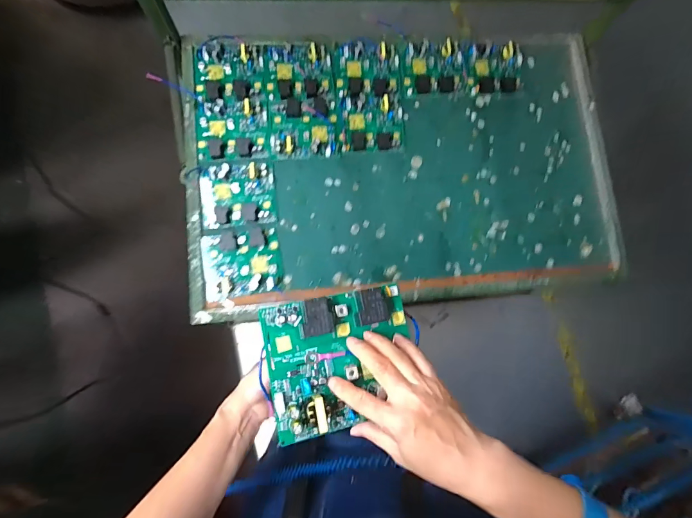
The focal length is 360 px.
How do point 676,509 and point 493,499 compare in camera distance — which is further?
point 676,509

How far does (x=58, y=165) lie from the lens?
1231mm

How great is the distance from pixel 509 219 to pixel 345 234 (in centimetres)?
33.5

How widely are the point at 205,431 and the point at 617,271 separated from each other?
777 mm

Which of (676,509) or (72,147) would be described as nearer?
(676,509)

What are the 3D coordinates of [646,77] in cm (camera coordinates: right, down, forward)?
(152.7, -91.9, 176.0)

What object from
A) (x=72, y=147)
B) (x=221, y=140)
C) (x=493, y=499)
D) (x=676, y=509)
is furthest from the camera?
(x=72, y=147)

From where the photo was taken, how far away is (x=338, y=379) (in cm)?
30.8

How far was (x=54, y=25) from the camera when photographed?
1180 millimetres

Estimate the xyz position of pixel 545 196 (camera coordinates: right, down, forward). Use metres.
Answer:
(0.413, -0.129, 0.724)

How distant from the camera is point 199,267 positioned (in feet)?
2.092

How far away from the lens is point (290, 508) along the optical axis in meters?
0.387

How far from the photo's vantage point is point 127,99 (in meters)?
1.313

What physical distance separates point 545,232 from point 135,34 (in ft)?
4.772

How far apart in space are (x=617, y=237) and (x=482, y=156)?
0.321 metres

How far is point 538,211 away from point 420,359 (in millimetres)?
558

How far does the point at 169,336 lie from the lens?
3.364ft

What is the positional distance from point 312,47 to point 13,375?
1.060 meters

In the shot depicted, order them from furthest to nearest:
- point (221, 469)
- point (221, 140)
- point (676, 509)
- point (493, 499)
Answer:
point (676, 509) → point (221, 140) → point (221, 469) → point (493, 499)

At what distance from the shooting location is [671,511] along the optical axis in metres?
0.737

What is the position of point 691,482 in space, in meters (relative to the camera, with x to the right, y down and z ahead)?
(0.764, 0.494, 0.770)

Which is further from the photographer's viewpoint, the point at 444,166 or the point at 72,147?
the point at 72,147

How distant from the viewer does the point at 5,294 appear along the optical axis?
3.116 feet
